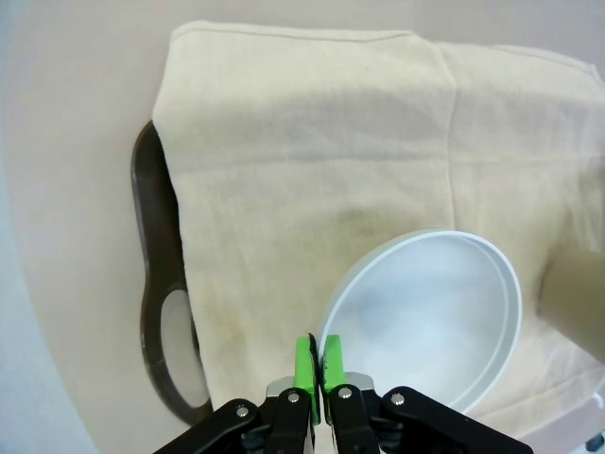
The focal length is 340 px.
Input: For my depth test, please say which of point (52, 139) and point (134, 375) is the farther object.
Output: Point (134, 375).
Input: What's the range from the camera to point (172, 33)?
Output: About 6.8 in.
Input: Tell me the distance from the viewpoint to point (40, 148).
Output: About 6.6 in.
